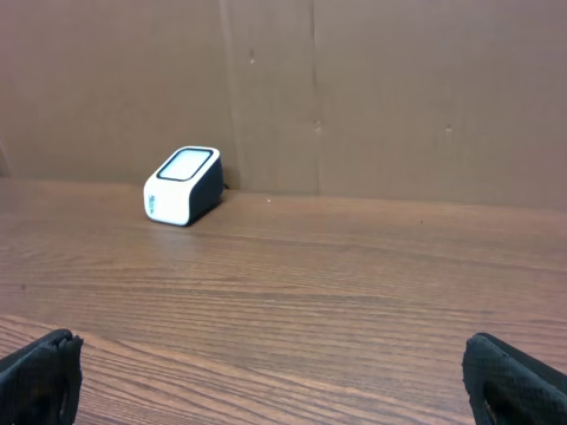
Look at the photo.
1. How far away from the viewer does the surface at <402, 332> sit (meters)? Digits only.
0.352
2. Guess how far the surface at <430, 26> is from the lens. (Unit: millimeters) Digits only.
505
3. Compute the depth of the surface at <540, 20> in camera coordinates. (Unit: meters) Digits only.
0.466
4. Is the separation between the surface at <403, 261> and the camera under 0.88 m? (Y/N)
Y
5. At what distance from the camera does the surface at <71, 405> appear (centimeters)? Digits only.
8.4
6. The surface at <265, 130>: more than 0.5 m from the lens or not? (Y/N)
Y
